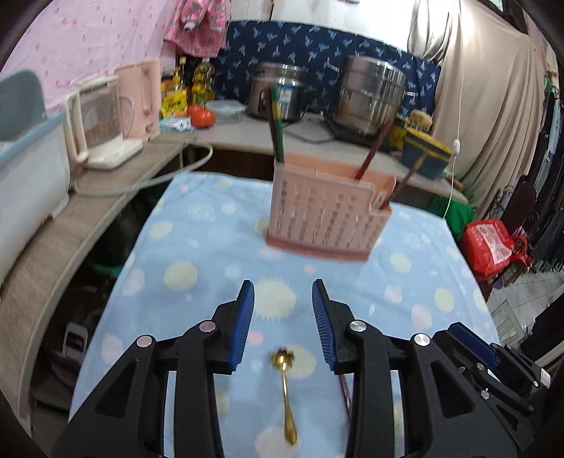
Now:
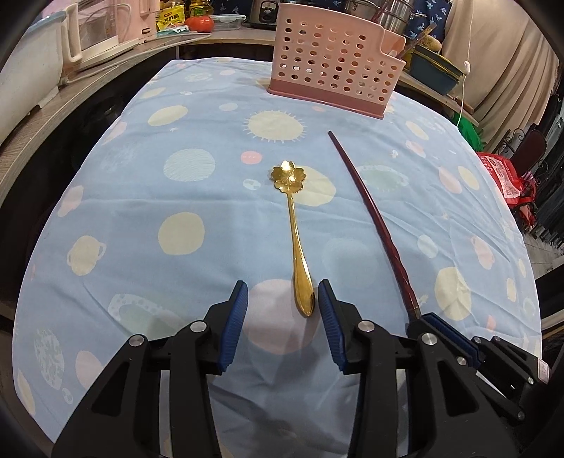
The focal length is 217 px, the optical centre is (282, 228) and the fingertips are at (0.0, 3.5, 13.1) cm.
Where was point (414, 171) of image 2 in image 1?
[386, 324]
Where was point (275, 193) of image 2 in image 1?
[273, 372]
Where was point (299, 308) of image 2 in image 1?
[289, 438]
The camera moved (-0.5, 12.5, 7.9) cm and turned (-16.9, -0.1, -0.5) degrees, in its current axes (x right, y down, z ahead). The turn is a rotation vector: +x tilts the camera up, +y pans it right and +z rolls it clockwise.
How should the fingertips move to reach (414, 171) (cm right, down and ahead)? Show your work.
Same point in image 1: (386, 324)
Lens distortion: too large to triangulate
Depth by eye ≈ 21.9 cm
Right of the camera ≈ 15.8 cm
Down from the camera ≈ -6.9 cm
From the fingertips = (right, down, depth) − fingertips = (15.8, -6.9, 21.9) − (0.0, 3.5, 13.1) = (15.8, -10.4, 8.8) cm
Is that point where the fingertips would close? no
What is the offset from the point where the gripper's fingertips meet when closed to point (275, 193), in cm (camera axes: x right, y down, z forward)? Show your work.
Same point in image 1: (273, 372)
Lens distortion: too large to triangulate
Depth by eye ≈ 17.0 cm
Right of the camera = (x − centre x) × depth / focal length = (275 − 282) × 17.0 / 217 = -0.5 cm
Down from the camera = (y − centre y) × depth / focal length = (193 − 228) × 17.0 / 217 = -2.7 cm
From the fingertips = (right, down, depth) − fingertips = (-0.5, -2.7, 17.0) − (0.0, 3.5, 13.1) = (-0.5, -6.2, 3.9) cm
Is that point where the fingertips would close? no
